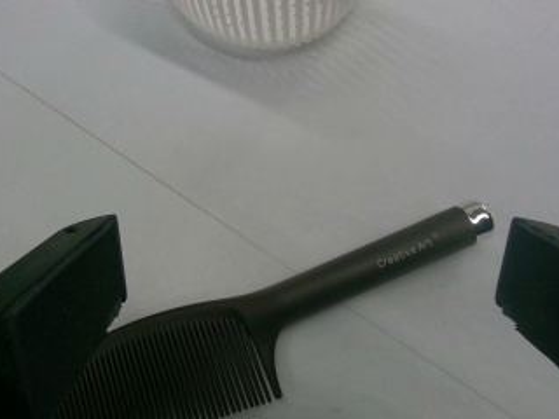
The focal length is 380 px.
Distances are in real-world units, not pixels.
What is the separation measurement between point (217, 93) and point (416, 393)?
18.3 cm

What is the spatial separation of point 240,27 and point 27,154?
14.2 centimetres

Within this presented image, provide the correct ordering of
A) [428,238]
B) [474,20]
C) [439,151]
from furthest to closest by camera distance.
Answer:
[474,20]
[439,151]
[428,238]

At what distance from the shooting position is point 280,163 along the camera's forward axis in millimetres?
202

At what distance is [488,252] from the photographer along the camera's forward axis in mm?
178

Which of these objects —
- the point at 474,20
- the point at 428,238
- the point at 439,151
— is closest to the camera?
the point at 428,238

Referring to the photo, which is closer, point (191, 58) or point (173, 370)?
point (173, 370)

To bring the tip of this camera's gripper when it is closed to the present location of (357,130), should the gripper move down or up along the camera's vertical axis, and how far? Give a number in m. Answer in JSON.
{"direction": "up", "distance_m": 0.049}

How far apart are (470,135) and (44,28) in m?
0.27

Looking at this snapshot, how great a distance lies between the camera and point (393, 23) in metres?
0.23

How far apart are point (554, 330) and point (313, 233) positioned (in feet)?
0.39

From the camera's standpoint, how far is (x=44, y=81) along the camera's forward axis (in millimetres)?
233

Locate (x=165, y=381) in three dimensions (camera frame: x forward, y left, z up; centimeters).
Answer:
(16.5, 5.0, -7.5)

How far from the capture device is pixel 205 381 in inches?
6.45

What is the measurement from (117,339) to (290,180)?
0.11 metres

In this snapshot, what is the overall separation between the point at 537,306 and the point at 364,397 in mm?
102

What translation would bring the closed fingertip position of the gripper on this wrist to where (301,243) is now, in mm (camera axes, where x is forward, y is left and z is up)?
(74, -4, -10)

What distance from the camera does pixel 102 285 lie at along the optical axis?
8.0 centimetres

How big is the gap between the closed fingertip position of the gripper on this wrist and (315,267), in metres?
0.06

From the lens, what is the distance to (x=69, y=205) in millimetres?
204

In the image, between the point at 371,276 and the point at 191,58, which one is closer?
the point at 371,276

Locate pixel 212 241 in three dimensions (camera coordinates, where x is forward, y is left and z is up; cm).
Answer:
(19.1, 3.4, -1.6)

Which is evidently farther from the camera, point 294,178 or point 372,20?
point 372,20

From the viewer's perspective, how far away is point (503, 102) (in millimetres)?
203

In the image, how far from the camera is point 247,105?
0.21 m

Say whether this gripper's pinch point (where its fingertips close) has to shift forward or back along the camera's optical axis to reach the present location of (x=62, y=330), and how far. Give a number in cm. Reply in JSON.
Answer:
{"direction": "back", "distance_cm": 4.6}

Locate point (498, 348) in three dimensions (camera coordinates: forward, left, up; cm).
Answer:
(16.5, -9.5, -6.0)
